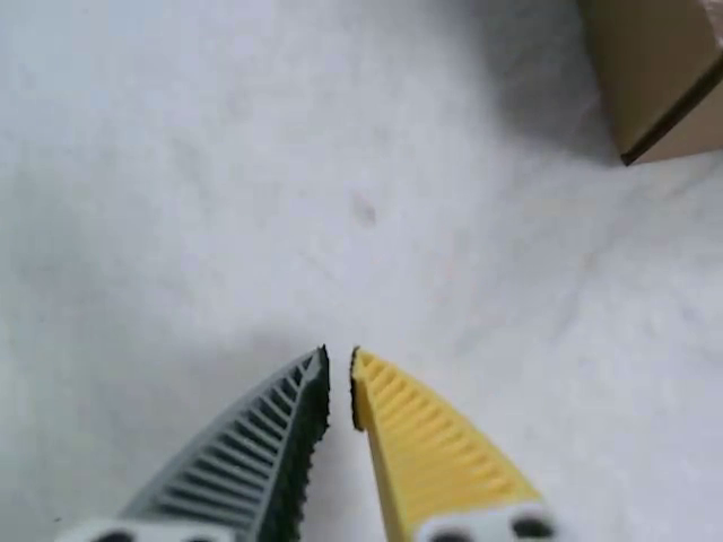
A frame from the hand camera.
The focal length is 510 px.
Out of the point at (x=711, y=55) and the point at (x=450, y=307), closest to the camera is the point at (x=711, y=55).
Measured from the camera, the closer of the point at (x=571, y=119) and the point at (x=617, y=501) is the point at (x=617, y=501).
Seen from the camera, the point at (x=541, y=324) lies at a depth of 15.2 centimetres.
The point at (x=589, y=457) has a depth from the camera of 14.3 centimetres.
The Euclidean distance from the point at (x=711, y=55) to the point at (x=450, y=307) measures 8.9 centimetres.
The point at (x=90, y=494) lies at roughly 16.0 centimetres from the camera.
